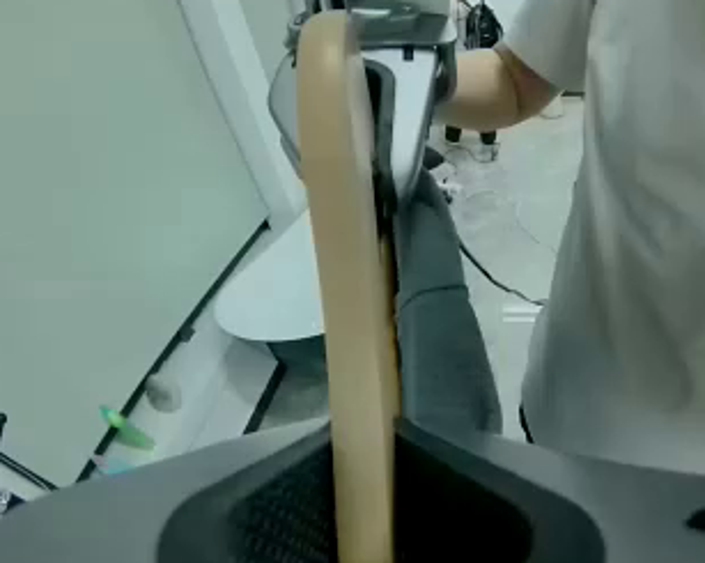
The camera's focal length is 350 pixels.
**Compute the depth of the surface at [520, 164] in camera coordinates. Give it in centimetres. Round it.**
Its depth is about 247cm.

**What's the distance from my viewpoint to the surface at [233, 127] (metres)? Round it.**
It's roughly 1.50m from the lens.

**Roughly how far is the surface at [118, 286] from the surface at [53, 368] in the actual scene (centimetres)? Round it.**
35cm

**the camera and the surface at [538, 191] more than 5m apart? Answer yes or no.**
No

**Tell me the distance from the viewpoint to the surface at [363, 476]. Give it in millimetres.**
I'd say 92mm.

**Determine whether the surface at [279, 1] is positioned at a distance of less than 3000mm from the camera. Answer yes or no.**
Yes

